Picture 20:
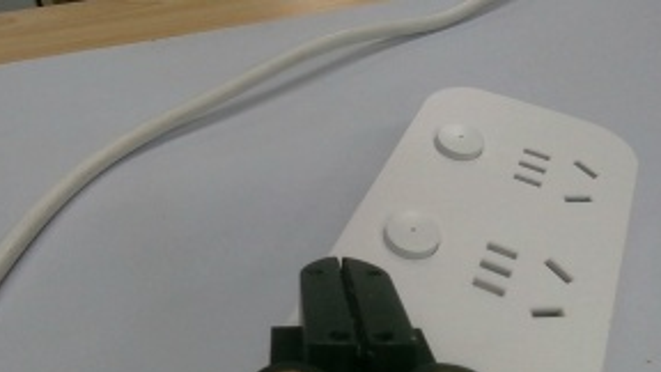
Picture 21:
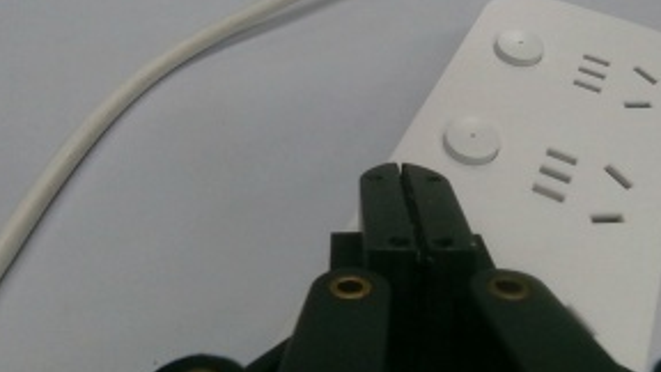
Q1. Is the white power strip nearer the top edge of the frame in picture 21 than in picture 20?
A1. Yes.

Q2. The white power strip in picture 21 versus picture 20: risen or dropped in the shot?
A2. Risen.

